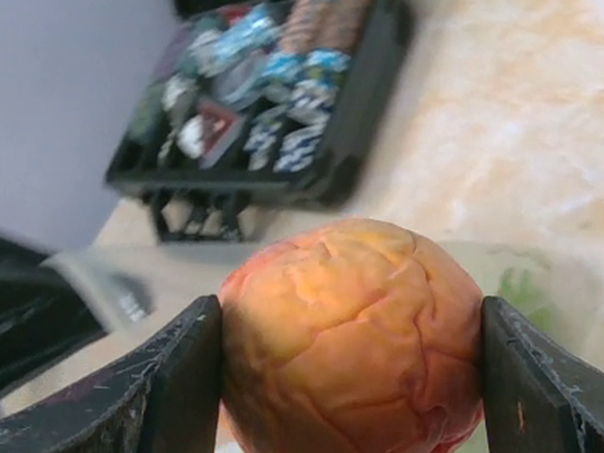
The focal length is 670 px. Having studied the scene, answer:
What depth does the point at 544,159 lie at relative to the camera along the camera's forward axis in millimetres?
440

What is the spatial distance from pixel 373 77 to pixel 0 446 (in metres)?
0.51

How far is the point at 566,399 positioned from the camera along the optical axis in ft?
0.28

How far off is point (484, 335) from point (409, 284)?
1.9 cm

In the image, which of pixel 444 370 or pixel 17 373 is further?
pixel 17 373

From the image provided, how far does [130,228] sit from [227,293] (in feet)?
2.14

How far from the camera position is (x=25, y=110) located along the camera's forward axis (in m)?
0.78

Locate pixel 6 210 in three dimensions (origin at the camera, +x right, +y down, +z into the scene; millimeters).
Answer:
(-335, -19, 802)

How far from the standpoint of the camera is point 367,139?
551 mm

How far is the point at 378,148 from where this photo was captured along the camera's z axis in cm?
55.7

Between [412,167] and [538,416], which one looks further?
[412,167]

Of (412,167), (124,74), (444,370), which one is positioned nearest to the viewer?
(444,370)

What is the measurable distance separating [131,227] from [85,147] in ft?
0.42

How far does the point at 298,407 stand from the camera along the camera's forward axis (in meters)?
0.12

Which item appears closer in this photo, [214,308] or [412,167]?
[214,308]

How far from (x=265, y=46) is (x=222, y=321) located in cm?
52.0

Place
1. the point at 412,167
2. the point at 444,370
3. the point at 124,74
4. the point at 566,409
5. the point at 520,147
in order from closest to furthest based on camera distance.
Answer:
the point at 566,409, the point at 444,370, the point at 520,147, the point at 412,167, the point at 124,74

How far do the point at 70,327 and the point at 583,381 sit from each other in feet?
0.71

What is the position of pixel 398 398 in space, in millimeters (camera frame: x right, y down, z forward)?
(18, 32, 122)

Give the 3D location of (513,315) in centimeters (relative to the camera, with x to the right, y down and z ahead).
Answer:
(4.1, 1.7, 12.5)

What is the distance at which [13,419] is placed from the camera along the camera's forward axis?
3.39 inches

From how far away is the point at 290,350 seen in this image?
4.97 inches

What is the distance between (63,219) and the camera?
84.1 centimetres
